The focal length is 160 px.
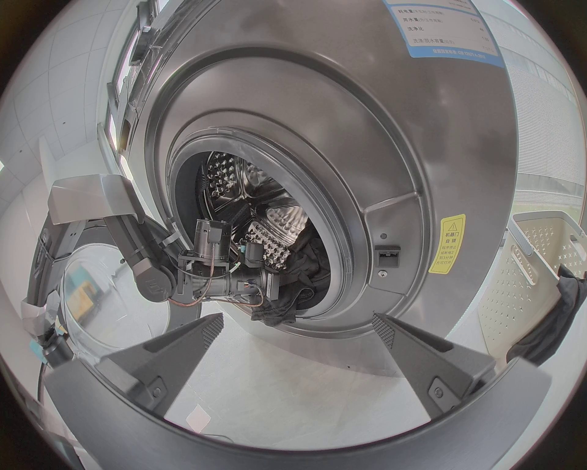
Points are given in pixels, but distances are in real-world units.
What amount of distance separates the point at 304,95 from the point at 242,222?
497 millimetres

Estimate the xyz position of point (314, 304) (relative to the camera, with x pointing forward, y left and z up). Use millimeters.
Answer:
(232, -32, -109)

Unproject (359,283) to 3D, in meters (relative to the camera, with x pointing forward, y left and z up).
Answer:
(0.158, -0.071, -0.052)

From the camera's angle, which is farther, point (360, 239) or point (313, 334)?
point (313, 334)

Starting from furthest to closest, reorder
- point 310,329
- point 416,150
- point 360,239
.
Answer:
point 310,329 > point 360,239 > point 416,150

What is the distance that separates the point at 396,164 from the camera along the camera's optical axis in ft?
0.272

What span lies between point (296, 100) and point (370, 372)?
0.570m

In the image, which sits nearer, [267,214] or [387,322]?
[387,322]

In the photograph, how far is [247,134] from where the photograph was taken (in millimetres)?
115

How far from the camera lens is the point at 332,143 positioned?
3.80 inches

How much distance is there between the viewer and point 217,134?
126 mm

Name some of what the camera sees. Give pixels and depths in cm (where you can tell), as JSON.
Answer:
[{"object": "yellow warning sticker", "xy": [446, 243]}, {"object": "door latch", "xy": [386, 255], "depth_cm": 12.6}]

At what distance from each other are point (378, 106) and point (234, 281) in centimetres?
25.0

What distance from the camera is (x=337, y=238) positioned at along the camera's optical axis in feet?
0.447

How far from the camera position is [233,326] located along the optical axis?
0.646m

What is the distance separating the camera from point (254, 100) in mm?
96

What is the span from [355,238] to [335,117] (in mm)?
95

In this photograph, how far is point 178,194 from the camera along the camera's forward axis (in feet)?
0.737
